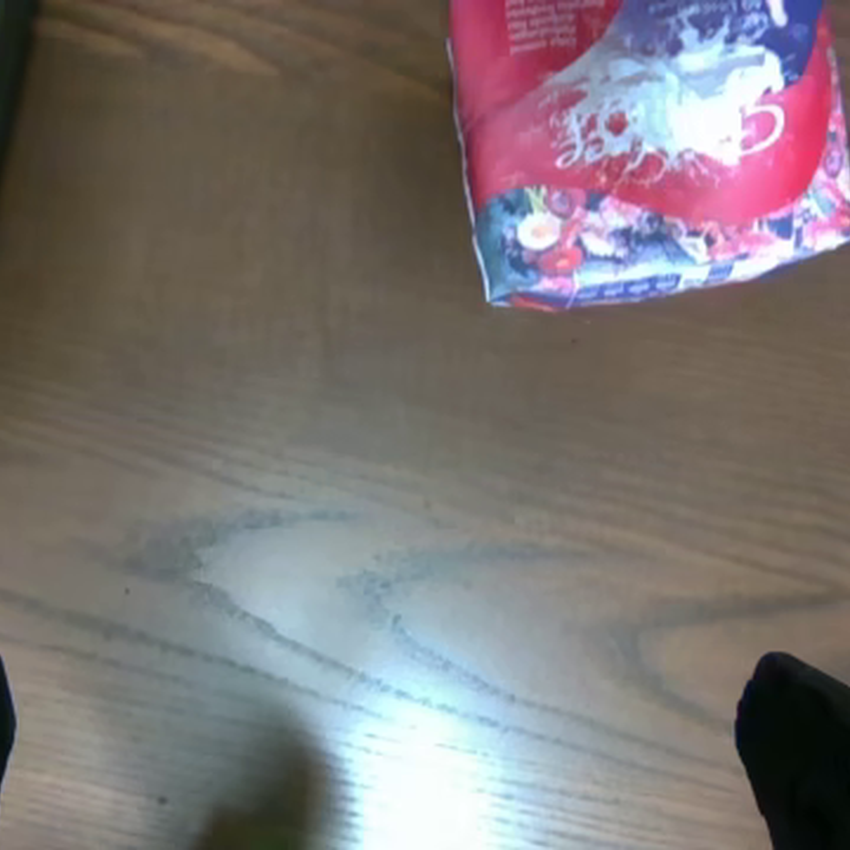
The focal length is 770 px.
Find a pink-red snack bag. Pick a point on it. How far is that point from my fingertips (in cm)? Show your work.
Where the fingertips would meet: pixel (362, 697), depth ≈ 9.5 cm
Pink-red snack bag: pixel (655, 126), depth ≈ 26.2 cm
Forward = object depth - fingertip depth = 26.2 - 9.5 = 16.7 cm
Right of the fingertips ≈ 9.9 cm
Down from the fingertips ≈ -13.7 cm
Distance = √(forward² + right² + down²) = √(16.7² + 9.9² + (-13.7)²) = 23.8 cm
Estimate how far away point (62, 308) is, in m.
0.342
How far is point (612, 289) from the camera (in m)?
0.279
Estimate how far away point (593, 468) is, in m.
0.333
